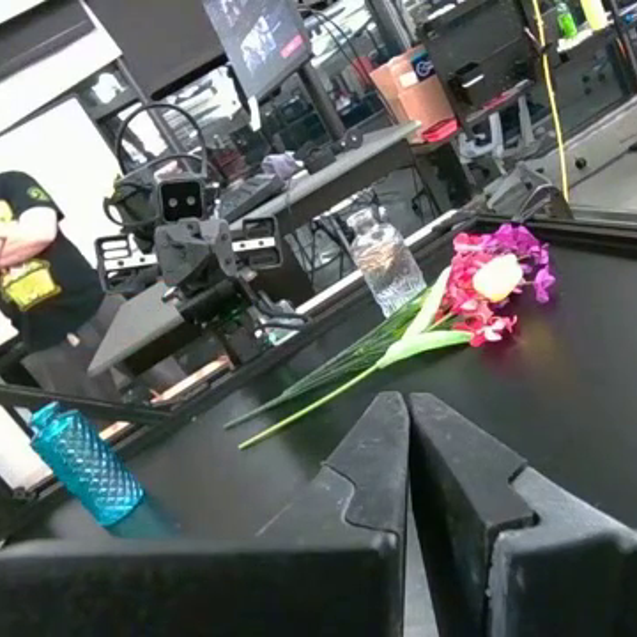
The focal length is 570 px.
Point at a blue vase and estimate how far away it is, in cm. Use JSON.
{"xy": [85, 462], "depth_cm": 55.7}
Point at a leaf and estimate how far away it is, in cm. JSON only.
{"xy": [418, 344], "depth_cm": 55.3}
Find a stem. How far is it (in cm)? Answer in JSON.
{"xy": [285, 423], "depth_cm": 58.7}
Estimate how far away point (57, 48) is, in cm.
309.8
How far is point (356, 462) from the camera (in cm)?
7.5
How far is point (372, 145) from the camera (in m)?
1.140
